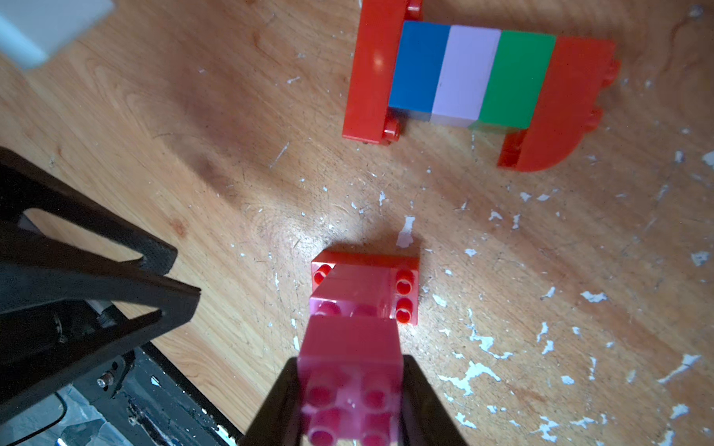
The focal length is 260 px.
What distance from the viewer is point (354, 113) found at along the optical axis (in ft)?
0.399

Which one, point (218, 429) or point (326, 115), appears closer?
point (326, 115)

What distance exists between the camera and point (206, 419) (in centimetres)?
25.0

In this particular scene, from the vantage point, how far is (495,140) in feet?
0.460

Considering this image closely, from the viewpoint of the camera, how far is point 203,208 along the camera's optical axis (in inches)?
7.73

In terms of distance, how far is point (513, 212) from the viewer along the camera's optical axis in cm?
14.6

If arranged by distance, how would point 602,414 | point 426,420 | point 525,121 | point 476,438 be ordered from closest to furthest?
point 426,420 → point 525,121 → point 602,414 → point 476,438

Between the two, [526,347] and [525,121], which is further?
[526,347]

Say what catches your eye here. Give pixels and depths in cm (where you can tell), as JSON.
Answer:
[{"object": "red brick", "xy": [365, 288]}, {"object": "pink lego brick", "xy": [351, 382], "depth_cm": 7.6}]

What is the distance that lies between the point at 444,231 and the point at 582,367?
0.349 ft

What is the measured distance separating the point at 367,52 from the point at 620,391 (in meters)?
0.216

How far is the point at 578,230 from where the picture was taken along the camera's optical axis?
5.51 inches

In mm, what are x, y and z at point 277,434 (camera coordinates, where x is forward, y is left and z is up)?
(63, 19, -47)

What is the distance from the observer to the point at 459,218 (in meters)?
0.153

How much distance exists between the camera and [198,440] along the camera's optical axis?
0.845ft

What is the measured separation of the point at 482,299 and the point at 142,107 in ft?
0.872

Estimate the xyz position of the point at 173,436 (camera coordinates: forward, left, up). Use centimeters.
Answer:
(26.6, 18.7, -20.2)

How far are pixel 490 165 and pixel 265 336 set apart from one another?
195mm
